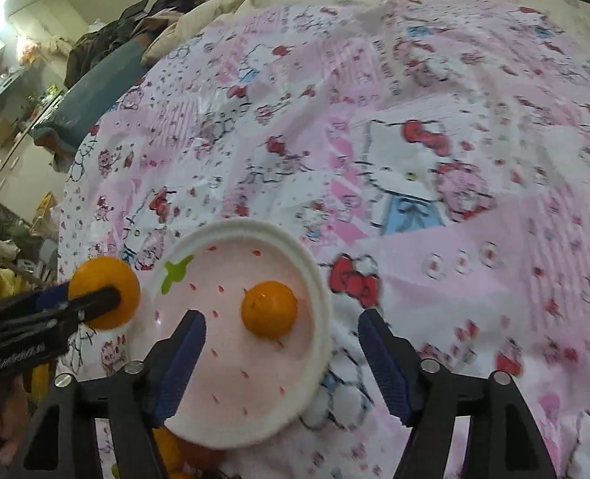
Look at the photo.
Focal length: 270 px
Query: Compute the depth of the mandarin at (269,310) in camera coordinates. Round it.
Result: Roughly 19 centimetres from the viewpoint.
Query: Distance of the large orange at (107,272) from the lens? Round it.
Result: Somewhere near 16 centimetres.
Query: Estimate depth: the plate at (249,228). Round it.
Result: Maybe 24 centimetres.
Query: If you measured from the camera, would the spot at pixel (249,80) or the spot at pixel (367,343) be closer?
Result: The spot at pixel (367,343) sits closer.
